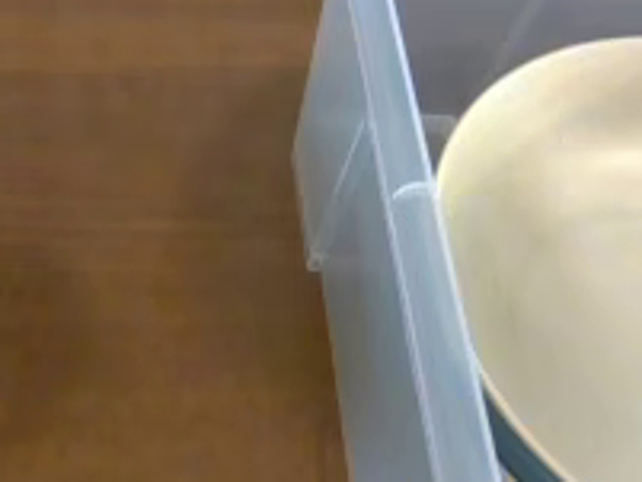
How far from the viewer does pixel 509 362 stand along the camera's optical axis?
370 millimetres

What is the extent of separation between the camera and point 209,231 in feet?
1.361

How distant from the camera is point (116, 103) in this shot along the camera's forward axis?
0.442m

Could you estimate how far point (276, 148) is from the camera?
0.449m

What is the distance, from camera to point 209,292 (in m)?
0.399

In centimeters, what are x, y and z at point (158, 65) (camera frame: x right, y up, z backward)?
(-7.2, 7.8, -45.9)

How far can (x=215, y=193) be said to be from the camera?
0.427 meters

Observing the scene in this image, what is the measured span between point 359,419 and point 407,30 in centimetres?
14.6

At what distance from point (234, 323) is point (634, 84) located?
0.533 ft

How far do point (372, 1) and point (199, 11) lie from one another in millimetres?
205

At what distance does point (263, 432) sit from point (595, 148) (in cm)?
15.9

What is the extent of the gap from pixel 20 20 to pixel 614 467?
299mm

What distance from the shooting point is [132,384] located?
1.209 ft

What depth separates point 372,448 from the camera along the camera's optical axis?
1.105ft

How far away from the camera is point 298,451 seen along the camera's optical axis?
37.1 centimetres

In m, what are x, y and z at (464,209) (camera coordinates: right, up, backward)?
(0.045, 0.010, -0.365)

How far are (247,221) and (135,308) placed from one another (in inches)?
2.45

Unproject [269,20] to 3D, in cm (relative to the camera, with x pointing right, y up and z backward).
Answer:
(-2.5, 10.2, -49.1)
